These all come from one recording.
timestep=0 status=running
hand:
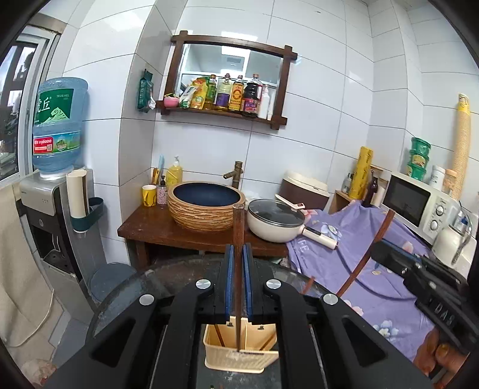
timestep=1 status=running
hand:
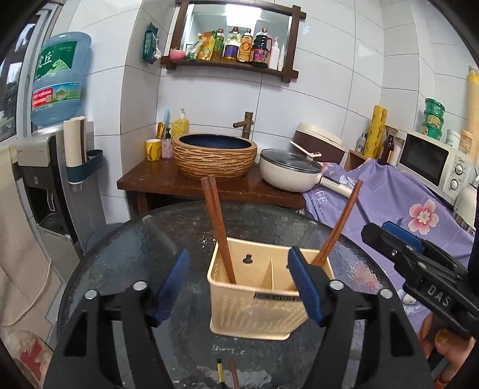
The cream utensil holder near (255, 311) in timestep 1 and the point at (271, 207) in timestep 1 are 475 mm apart.
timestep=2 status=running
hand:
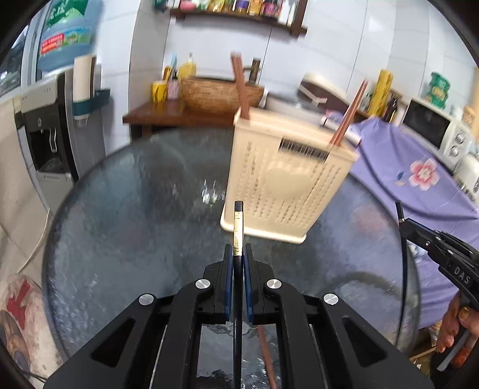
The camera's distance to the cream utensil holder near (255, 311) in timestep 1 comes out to 187 mm.
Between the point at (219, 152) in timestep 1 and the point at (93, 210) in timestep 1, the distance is 674 mm.
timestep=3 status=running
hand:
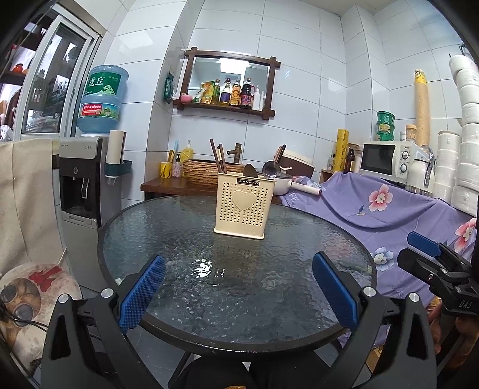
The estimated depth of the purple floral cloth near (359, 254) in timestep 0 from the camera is 752 mm.
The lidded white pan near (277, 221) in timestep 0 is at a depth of 779 mm.
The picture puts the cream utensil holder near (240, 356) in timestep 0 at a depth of 233 mm.
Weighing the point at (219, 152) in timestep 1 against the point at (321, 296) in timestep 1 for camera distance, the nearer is the point at (321, 296) in timestep 1.
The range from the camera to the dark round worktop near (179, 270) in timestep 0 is 581 mm.
